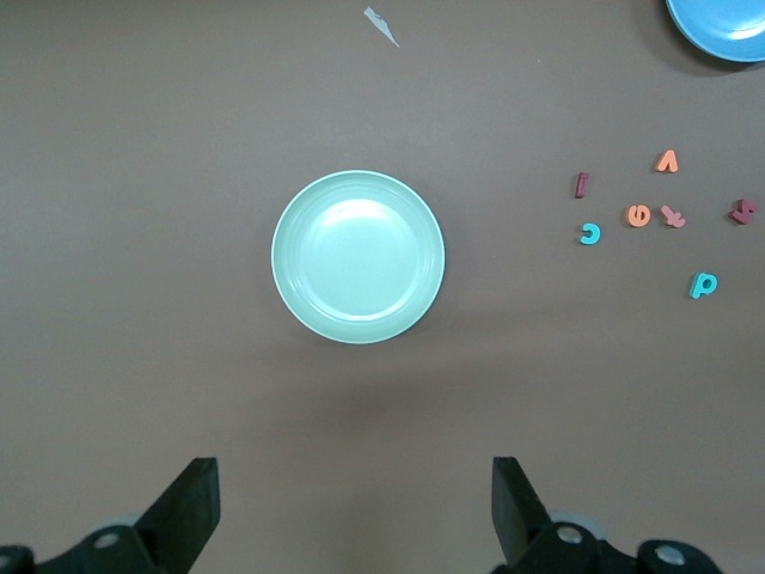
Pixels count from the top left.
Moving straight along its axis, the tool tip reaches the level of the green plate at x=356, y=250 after 15.4 inches.
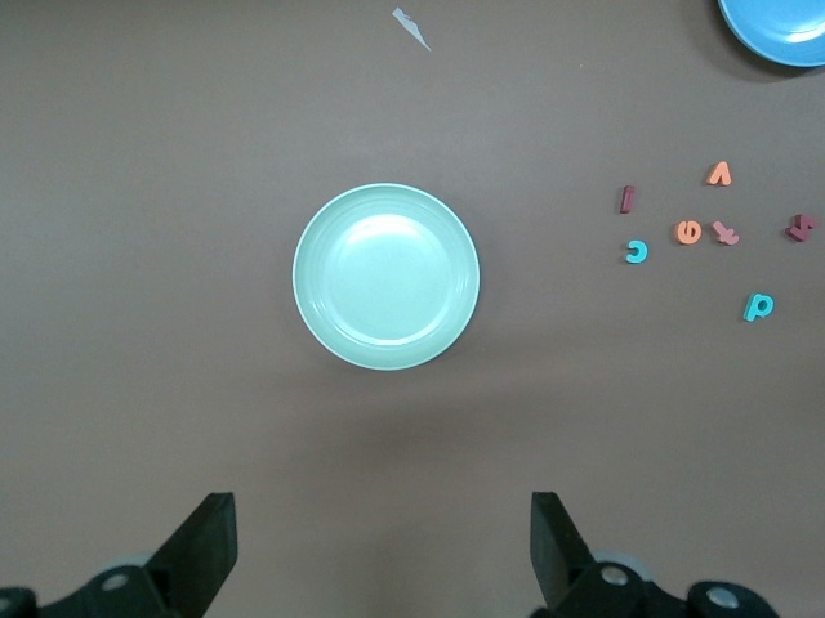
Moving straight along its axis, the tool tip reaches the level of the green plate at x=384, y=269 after 15.4 inches.
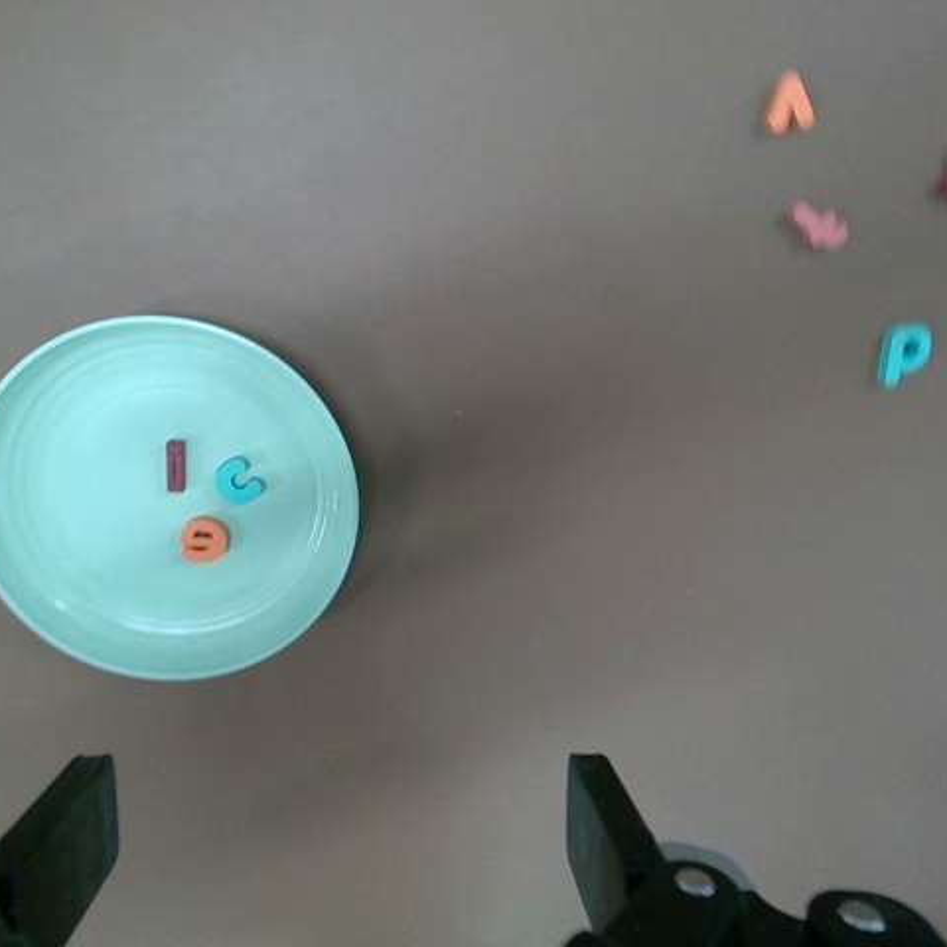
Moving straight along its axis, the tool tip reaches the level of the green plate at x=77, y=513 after 9.6 inches.
